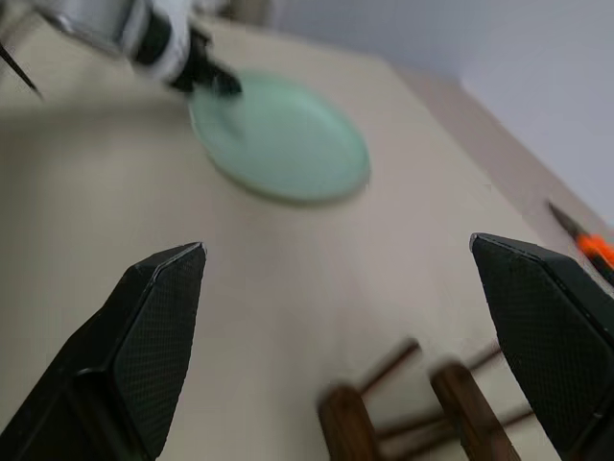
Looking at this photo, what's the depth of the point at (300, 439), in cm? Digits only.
22.6
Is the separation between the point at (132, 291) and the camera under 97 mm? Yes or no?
Yes
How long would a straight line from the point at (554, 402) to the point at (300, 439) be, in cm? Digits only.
18.8
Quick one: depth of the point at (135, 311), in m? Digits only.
0.065
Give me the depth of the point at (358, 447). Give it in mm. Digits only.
207
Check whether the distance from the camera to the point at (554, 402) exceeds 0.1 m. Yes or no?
No
